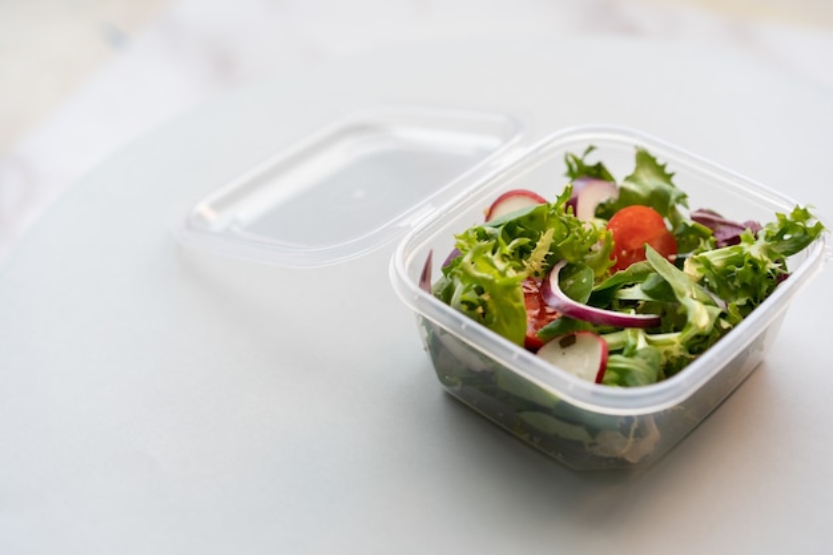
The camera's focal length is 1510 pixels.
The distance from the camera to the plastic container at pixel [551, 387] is 48.4 cm.
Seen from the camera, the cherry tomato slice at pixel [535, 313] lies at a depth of 52.8 cm.
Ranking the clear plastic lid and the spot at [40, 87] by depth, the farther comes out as the spot at [40, 87].
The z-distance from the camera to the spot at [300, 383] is 56.8 cm.
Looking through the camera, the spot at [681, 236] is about 56.8 cm away.
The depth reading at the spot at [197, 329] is 60.0 cm.
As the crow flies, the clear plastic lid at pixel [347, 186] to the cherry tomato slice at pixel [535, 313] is 16.8 cm.
